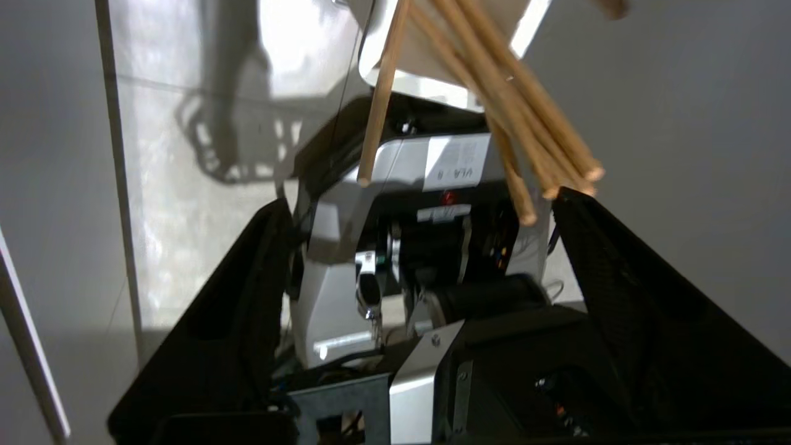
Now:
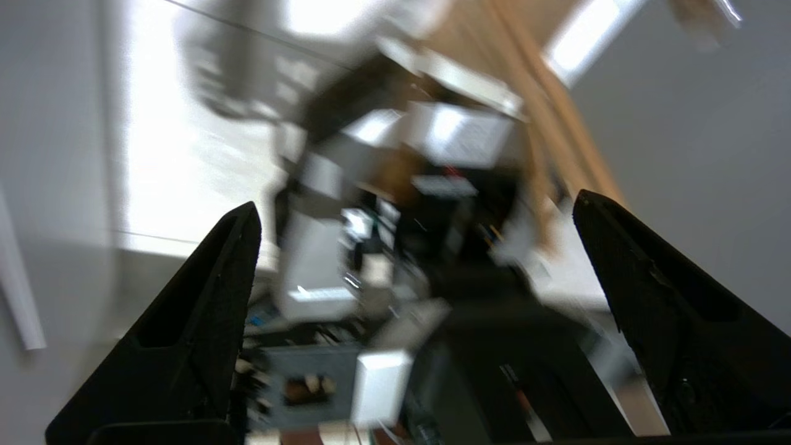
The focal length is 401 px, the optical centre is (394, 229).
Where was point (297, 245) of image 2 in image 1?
[313, 294]
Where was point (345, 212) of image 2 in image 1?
[358, 257]
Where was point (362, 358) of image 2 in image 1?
[392, 388]
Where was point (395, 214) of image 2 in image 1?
[403, 248]
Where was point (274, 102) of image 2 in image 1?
[272, 162]
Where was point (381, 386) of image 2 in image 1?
[412, 412]
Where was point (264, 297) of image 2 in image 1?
[289, 351]
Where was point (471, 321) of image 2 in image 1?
[490, 333]
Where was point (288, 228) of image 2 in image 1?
[303, 279]
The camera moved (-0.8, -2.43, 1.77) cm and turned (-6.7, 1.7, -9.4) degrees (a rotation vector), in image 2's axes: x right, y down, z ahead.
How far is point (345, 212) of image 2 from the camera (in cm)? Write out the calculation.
Same point in image 1: (358, 257)
Lens distortion: small
With the camera's turn undone = (358, 257) rotated by (6.7, -1.7, 9.4) degrees = (346, 203)
Shift in y = 203 − 212 = -9 px, too small to triangulate
Estimated depth ≈ 68.0 cm
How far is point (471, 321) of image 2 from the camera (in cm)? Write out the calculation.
Same point in image 1: (490, 333)
Lens distortion: small
With the camera's turn undone = (490, 333) rotated by (6.7, -1.7, 9.4) degrees = (461, 297)
Shift in y = 297 − 321 = -24 px
Pixels from centre = 297 − 229 = 68 px
Depth = (focal length × move down − pixels from centre × move ahead) / shift = (401 × (-2.43) − 68 × 1.77) / (-24) = (-974.43 − 120.36) / (-24) = -1094.79 / (-24) = 45.6 cm
